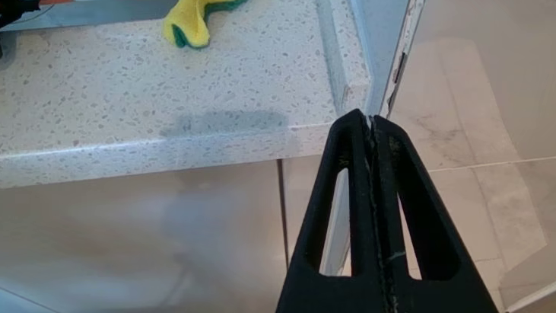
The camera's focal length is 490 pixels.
The z-distance from the camera to point (551, 1) is 20 cm.
In this image, the depth of point (93, 121) is roughly 31 cm.
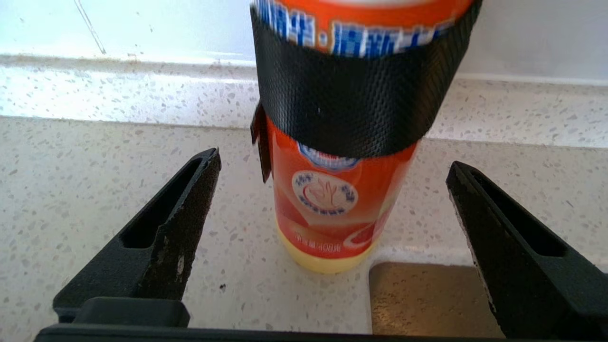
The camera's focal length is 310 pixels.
The z-distance from the camera to point (56, 44) is 20 cm.
In this image, the depth of point (345, 194) is roughly 10 cm.
